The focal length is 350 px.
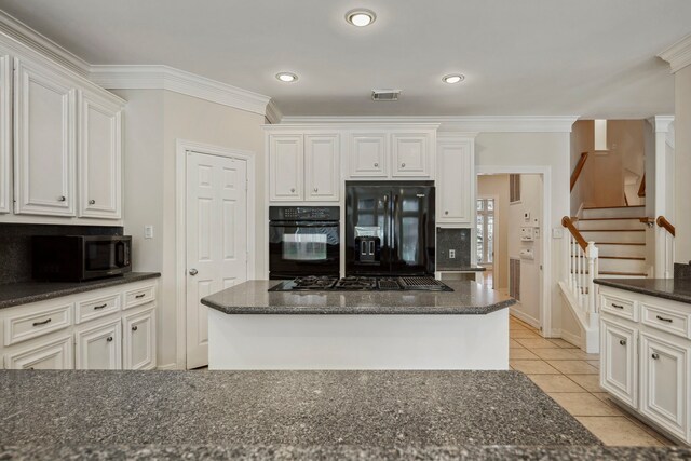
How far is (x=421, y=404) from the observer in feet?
2.27

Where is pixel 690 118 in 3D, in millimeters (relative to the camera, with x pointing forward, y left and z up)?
(2609, -2592, 844)

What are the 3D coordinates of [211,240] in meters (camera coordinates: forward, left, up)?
(3.32, 1.29, -0.09)

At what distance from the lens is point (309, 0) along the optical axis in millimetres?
2107

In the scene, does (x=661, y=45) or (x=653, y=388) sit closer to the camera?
(x=653, y=388)

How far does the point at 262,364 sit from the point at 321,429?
52.5 inches

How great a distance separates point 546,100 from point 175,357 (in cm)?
449

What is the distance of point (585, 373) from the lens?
3172 millimetres

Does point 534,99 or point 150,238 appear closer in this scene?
point 150,238

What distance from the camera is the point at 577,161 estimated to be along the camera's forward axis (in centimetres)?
629

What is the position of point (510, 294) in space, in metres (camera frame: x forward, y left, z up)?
(5.79, -2.74, -1.06)

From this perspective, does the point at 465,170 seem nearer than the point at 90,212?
No

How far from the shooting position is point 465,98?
3.66m

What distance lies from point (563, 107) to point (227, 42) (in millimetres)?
3582

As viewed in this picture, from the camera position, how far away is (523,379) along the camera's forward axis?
831 millimetres

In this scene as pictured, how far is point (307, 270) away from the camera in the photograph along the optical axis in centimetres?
364

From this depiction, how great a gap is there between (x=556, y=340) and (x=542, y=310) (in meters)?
0.38

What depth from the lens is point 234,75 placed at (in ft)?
10.2

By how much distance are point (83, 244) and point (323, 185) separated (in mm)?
2129

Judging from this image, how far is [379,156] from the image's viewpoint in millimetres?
3707

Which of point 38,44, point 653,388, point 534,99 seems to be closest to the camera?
point 653,388

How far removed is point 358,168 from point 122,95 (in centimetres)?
227

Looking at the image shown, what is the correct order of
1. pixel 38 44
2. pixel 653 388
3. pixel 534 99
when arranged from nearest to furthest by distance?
pixel 653 388
pixel 38 44
pixel 534 99
